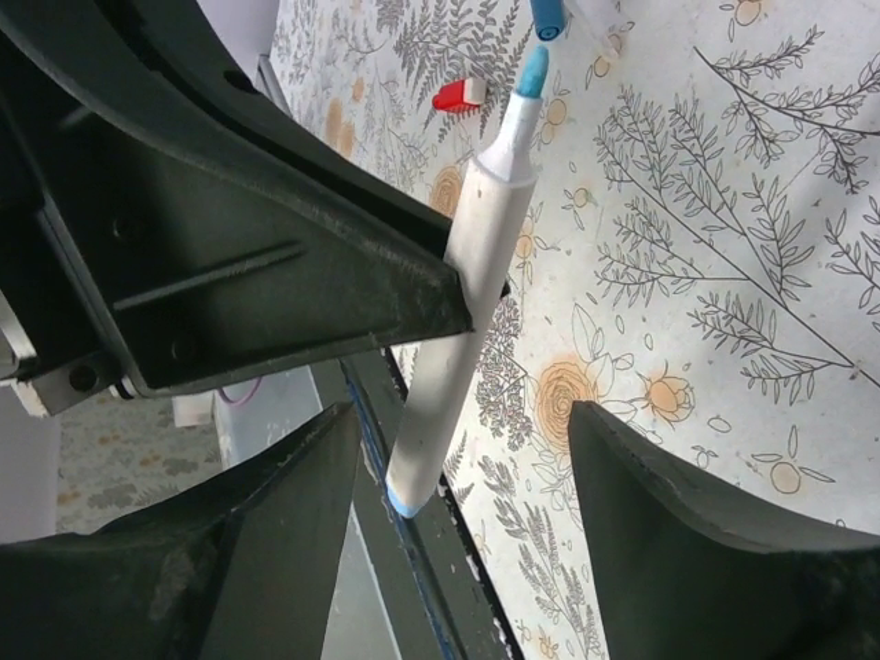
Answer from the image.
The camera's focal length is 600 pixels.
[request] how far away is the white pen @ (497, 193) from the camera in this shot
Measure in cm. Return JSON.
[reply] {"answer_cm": 10.1}
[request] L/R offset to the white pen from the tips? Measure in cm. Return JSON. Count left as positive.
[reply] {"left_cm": -0.6}
